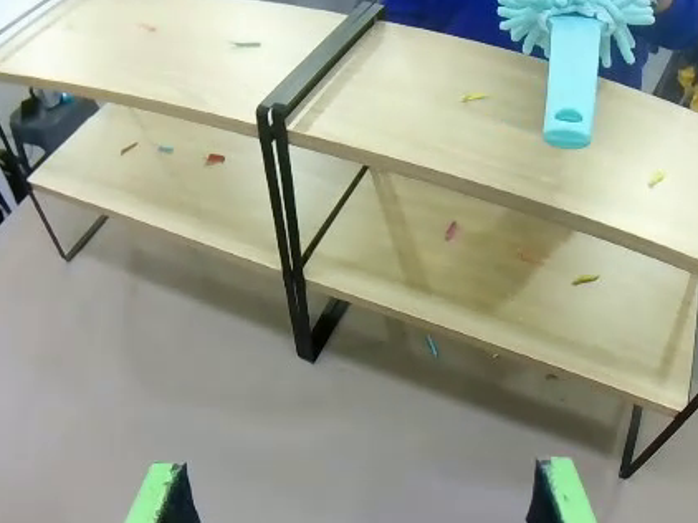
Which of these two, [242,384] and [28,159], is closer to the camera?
[242,384]

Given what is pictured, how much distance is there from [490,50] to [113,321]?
1.878 ft

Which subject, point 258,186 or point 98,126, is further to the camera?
point 98,126

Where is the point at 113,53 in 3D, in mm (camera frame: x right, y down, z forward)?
(-237, -214, 551)

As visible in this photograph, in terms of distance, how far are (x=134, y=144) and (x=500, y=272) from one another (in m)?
0.485

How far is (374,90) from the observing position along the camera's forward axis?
480 mm

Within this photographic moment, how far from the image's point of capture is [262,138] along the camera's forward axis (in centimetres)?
45.8

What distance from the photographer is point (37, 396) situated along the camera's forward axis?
2.250ft

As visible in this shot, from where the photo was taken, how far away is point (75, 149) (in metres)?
0.741

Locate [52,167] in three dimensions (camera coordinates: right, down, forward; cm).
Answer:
(-39.0, -12.9, 71.8)

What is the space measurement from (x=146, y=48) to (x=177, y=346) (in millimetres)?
366

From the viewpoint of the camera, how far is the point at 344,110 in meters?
0.463

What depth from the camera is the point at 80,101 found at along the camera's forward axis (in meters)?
1.934

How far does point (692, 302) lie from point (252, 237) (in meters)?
0.471

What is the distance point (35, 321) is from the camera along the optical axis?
76.1 centimetres

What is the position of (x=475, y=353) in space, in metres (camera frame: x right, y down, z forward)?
(0.154, 0.110, 0.710)

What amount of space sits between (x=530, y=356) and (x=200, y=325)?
0.421m

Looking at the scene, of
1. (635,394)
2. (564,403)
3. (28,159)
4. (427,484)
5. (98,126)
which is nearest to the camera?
(635,394)

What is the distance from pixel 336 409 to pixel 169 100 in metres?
0.384

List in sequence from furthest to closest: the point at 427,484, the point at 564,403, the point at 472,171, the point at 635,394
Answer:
the point at 564,403
the point at 427,484
the point at 635,394
the point at 472,171

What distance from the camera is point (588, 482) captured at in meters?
0.596

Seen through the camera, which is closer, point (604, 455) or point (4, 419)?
point (604, 455)

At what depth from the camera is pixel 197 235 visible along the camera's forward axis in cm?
63.1
